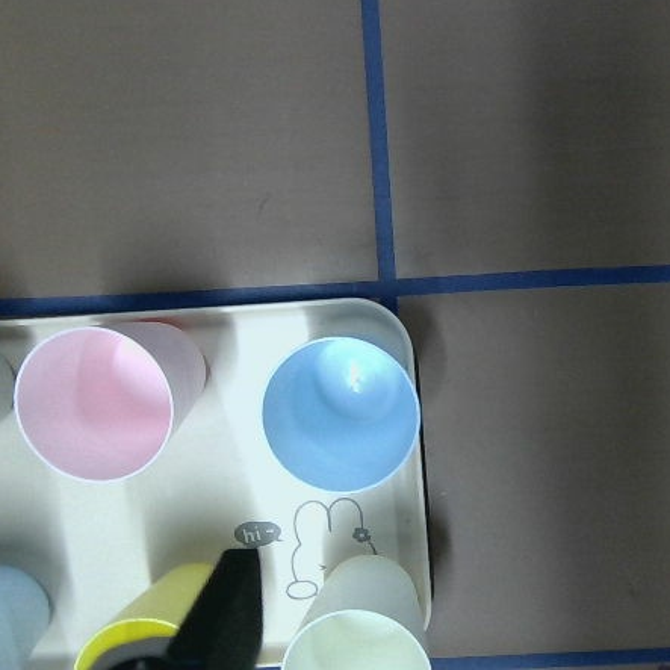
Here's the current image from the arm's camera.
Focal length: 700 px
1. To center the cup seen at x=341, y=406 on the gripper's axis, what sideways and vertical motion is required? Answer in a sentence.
You'd move 0.066 m left and 0.028 m down.
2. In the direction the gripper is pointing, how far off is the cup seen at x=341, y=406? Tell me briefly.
About 0.254 m, forward only.
